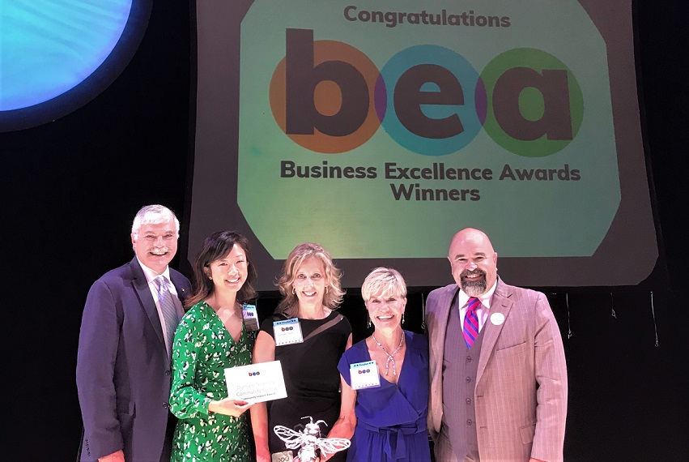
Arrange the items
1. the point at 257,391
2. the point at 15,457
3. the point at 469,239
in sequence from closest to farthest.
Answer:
the point at 257,391
the point at 469,239
the point at 15,457

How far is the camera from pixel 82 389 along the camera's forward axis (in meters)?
2.19

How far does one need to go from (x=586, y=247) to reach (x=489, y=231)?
66 centimetres

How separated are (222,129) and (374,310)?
168 centimetres

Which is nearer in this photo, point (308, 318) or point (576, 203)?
point (308, 318)

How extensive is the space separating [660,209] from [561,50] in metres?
1.37

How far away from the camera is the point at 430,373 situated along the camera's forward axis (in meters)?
2.30

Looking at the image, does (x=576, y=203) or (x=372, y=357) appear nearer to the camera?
(x=372, y=357)

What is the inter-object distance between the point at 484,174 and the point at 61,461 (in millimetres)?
3132

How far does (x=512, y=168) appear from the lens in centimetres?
346

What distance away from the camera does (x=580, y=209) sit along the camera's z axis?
3459 mm

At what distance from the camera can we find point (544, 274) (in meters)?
3.34

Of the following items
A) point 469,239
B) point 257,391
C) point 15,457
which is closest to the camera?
point 257,391

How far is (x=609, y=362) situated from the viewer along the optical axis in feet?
11.7

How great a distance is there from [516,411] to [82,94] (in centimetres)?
309

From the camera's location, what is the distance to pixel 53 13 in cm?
325

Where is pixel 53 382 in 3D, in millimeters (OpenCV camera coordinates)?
(-1727, 897, 3109)

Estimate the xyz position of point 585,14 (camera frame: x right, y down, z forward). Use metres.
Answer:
(1.72, -1.54, 3.74)

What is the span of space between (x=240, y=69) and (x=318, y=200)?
98 cm

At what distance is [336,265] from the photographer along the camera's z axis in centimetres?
321

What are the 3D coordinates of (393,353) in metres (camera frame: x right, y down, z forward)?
(0.21, 0.53, 2.27)

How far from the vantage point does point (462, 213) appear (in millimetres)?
3357
